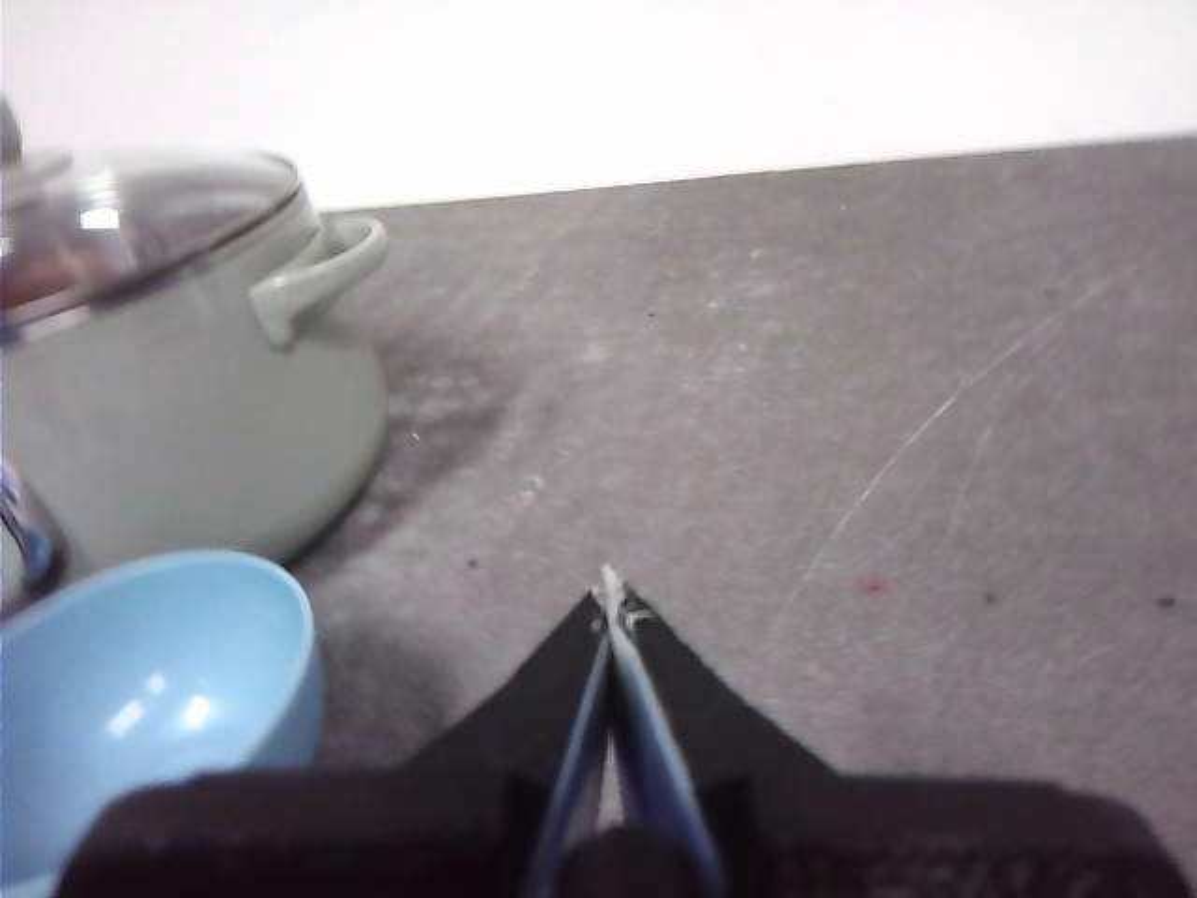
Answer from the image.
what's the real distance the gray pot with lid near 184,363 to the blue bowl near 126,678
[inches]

about 4.3 inches

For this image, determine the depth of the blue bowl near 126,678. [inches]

about 11.3 inches

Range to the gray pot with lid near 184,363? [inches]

about 11.5 inches

